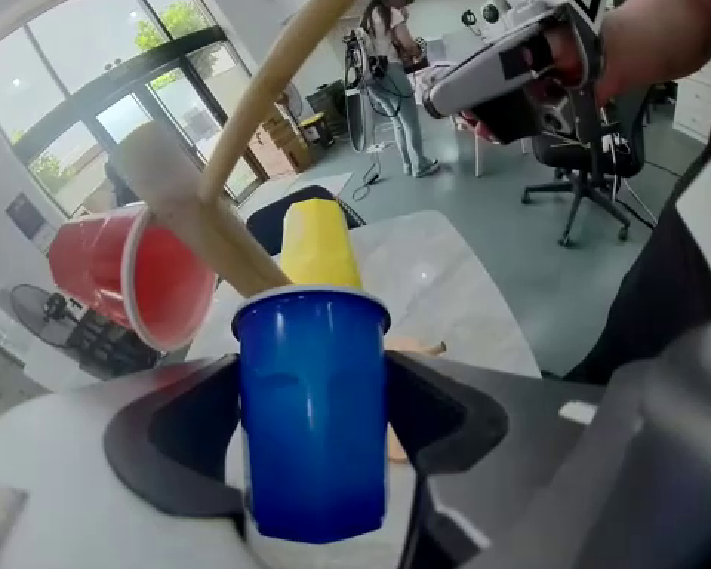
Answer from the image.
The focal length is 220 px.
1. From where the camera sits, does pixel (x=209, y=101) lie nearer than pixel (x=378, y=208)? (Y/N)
N
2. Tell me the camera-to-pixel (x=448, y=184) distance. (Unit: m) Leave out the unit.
1.57
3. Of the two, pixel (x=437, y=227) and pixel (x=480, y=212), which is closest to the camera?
pixel (x=437, y=227)
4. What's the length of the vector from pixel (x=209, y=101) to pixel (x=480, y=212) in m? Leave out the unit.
3.72
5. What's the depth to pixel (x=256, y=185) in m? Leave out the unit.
3.28
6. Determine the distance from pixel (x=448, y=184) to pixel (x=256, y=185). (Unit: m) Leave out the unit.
3.07
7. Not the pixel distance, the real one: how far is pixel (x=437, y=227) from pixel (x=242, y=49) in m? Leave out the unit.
4.34
